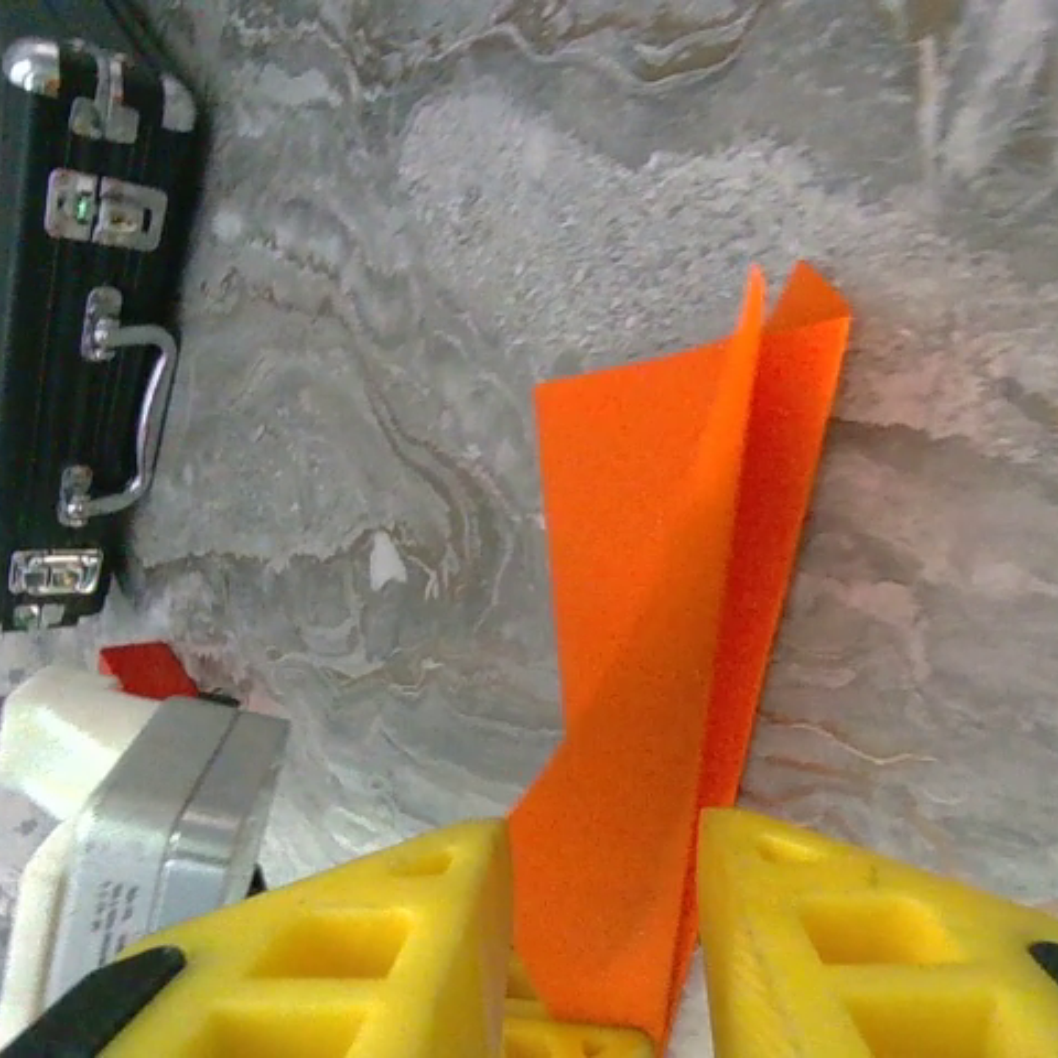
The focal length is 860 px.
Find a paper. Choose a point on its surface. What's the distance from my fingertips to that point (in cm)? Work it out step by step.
Where the fingertips would meet: at (605, 855), depth ≈ 9.3 cm
Paper: at (677, 461), depth ≈ 16.7 cm
Forward = object depth - fingertip depth = 16.7 - 9.3 = 7.4 cm
Right of the fingertips ≈ 1.5 cm
Down from the fingertips ≈ -4.9 cm
Straight-line distance = √(forward² + right² + down²) = √(7.4² + 1.5² + (-4.9)²) = 9.0 cm
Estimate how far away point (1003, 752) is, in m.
0.131
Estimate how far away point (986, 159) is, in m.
0.129
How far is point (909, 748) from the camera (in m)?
0.142
